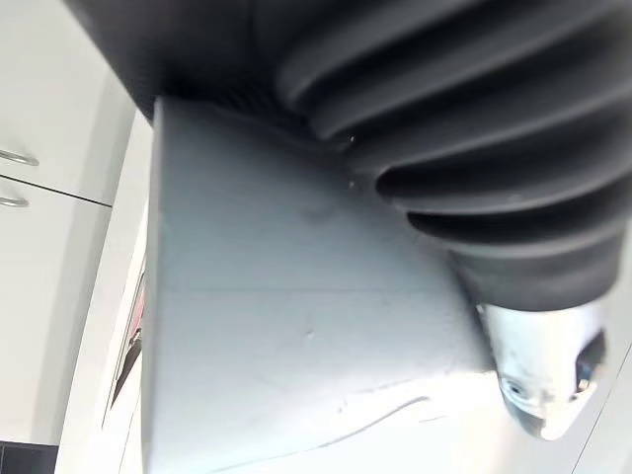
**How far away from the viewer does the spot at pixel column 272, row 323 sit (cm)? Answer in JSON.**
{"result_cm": 6.1}

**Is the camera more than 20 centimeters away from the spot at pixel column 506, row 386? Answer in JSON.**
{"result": false}

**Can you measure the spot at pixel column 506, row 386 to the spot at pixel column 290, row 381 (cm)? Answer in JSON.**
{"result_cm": 6.1}

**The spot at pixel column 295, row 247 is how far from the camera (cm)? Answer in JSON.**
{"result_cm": 6.4}

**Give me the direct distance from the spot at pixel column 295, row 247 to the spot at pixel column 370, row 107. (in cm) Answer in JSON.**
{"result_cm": 3.1}

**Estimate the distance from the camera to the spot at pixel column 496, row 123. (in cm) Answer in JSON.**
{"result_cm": 5.0}

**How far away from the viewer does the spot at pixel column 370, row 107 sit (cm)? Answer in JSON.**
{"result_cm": 5.6}

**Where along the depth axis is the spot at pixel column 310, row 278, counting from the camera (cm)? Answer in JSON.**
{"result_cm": 6.4}

